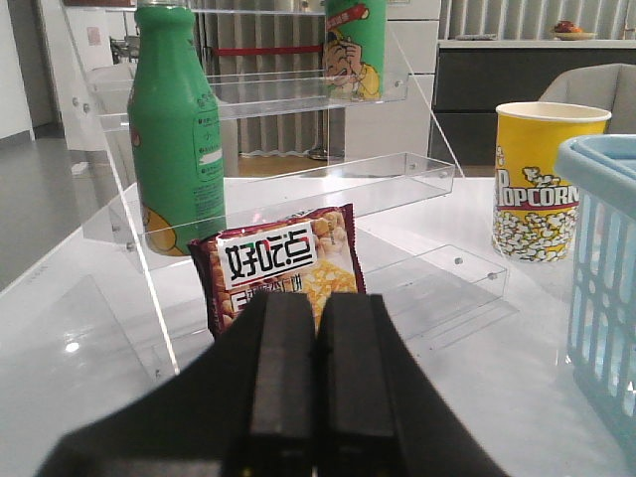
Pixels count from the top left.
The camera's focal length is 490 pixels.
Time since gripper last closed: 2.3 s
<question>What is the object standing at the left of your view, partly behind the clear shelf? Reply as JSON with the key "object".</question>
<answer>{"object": "green bottle"}</answer>
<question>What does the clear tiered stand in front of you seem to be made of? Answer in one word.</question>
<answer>Plastic</answer>
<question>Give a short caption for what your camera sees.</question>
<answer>Snacks and drinks around a clear stand</answer>
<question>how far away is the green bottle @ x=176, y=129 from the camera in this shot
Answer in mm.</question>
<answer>345 mm.</answer>
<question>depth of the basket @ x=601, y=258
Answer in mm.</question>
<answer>335 mm.</answer>
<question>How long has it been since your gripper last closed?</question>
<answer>It has been 2.3 seconds since my gripper last closed.</answer>
